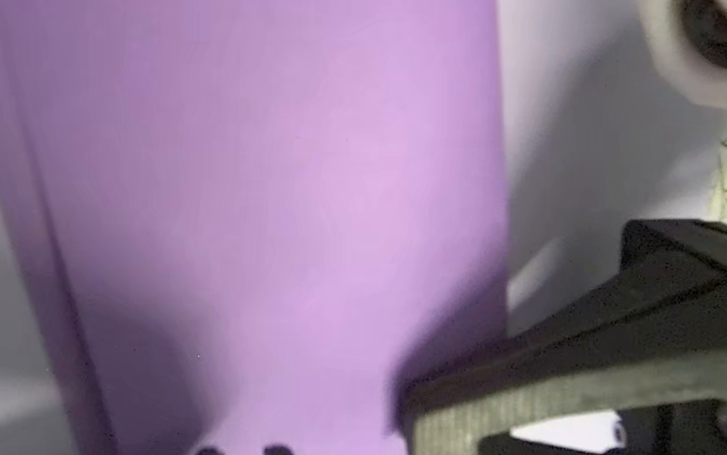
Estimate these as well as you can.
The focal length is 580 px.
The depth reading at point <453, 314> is 5.9 inches.
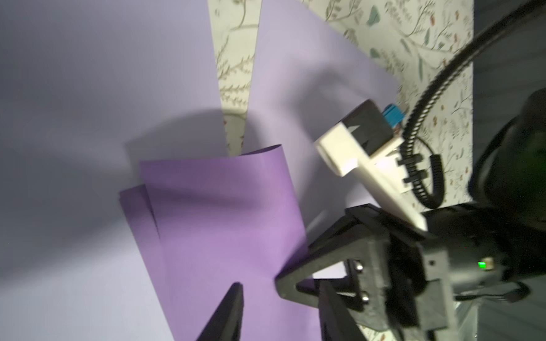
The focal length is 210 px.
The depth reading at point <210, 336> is 2.5 inches.
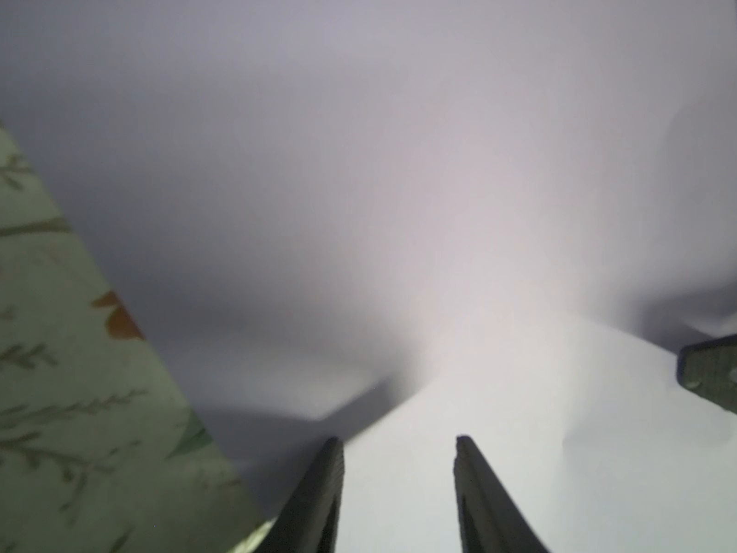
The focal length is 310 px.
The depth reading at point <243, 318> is 3.2 inches.
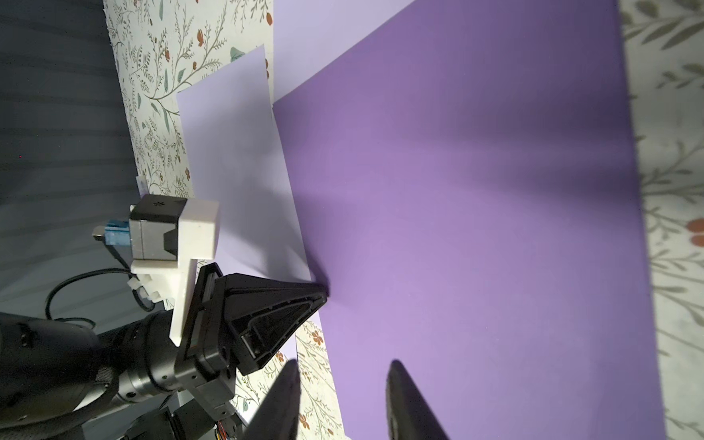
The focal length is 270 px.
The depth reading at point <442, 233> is 6.3 inches.
